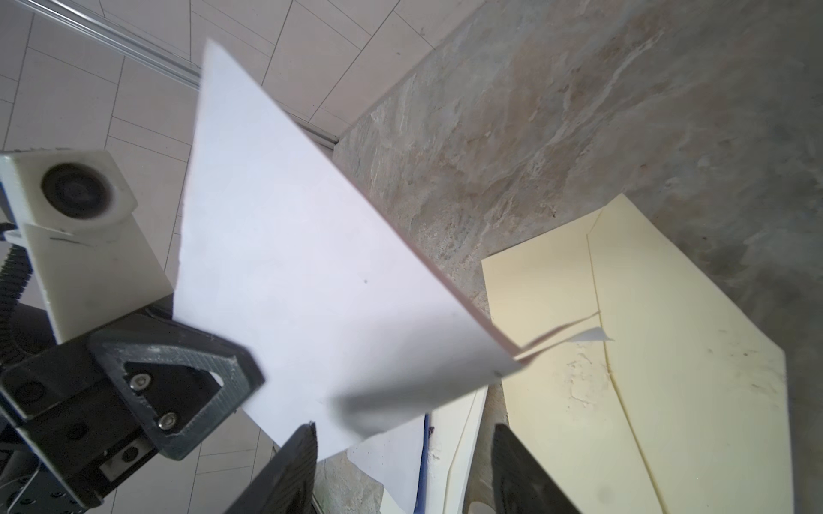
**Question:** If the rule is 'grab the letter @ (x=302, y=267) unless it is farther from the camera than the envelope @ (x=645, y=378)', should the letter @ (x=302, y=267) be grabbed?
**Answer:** yes

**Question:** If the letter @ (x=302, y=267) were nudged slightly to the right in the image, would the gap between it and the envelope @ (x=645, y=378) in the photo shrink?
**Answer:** yes

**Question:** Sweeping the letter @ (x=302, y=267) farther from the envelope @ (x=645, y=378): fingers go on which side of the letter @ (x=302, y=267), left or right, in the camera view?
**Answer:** right

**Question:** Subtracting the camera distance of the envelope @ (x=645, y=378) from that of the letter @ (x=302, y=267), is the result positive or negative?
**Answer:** negative

